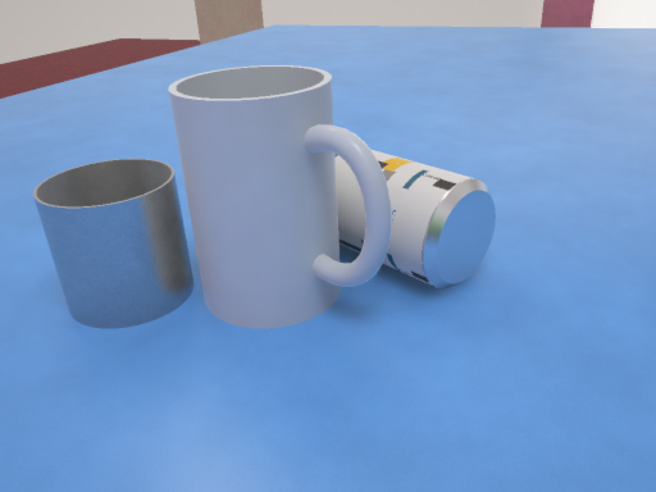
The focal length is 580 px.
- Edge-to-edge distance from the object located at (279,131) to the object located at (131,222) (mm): 6
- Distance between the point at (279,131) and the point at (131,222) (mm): 76
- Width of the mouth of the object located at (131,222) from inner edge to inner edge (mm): 58
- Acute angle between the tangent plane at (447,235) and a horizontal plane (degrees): 89
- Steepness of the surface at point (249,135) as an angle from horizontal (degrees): 90
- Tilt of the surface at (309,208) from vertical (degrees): 0
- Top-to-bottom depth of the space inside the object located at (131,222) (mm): 55
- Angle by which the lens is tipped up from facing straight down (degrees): 62
